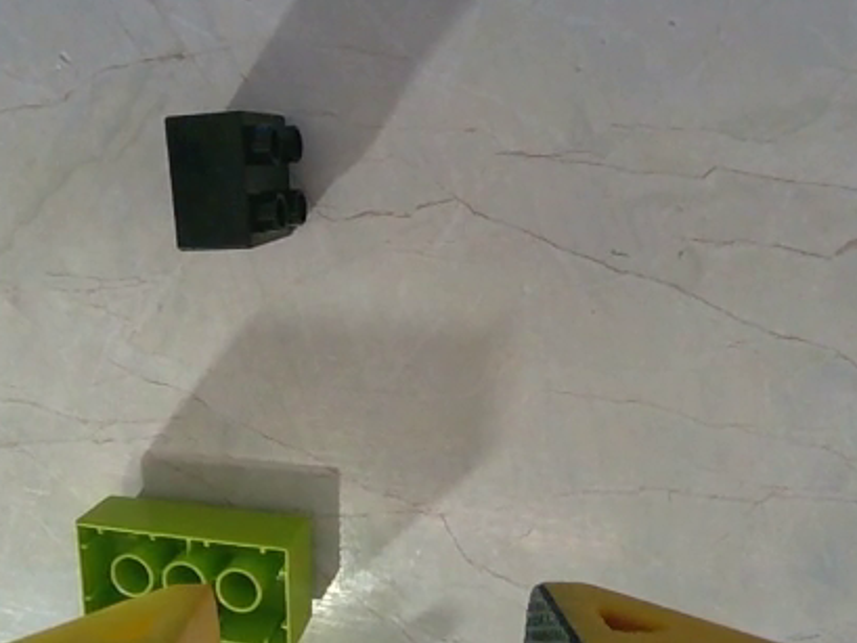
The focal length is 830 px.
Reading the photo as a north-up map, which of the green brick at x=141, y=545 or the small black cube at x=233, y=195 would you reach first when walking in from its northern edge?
The small black cube.

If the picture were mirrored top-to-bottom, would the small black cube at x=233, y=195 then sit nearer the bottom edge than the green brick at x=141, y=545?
Yes.

